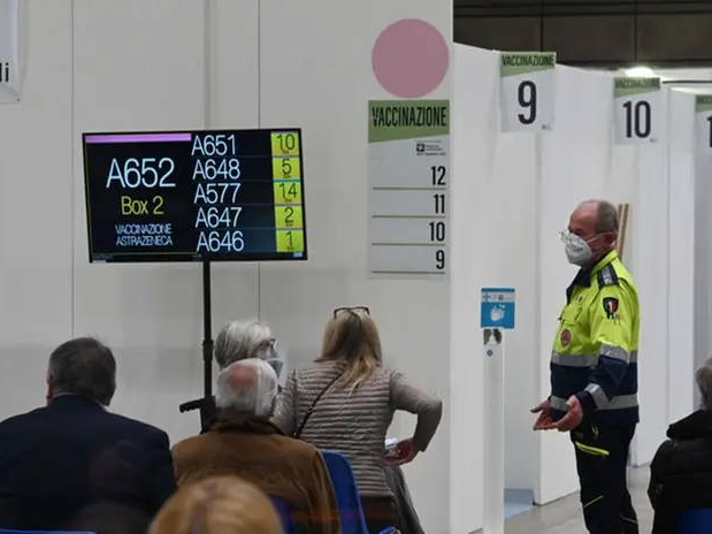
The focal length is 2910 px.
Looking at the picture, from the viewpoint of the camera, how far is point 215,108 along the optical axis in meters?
13.3

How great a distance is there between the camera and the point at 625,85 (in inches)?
662

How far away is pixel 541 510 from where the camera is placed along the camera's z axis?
1520 cm

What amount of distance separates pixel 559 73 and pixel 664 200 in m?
3.14

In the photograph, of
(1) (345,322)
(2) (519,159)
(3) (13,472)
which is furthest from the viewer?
(2) (519,159)

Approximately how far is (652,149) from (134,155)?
6582mm

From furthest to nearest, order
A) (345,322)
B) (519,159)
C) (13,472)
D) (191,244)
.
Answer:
(519,159)
(191,244)
(345,322)
(13,472)

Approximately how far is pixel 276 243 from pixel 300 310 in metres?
1.59

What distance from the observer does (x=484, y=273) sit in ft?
46.7

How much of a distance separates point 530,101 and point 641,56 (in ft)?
62.1

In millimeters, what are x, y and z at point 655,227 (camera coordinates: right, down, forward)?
(1849, -245, 17977)

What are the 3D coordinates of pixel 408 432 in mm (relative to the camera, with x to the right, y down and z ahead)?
(242, 754, 13288)

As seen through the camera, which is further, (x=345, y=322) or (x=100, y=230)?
(x=100, y=230)

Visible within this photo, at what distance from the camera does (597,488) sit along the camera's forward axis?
10262 millimetres

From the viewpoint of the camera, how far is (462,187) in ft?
44.6

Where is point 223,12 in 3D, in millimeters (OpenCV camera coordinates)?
(-602, -1160, 13253)

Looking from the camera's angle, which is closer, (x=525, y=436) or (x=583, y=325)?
(x=583, y=325)

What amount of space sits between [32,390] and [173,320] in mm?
863

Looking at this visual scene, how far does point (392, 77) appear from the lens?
12835mm

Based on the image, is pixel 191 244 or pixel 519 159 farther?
pixel 519 159

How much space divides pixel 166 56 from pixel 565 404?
3562 millimetres

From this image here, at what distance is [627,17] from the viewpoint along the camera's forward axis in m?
33.0

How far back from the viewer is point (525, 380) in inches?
617
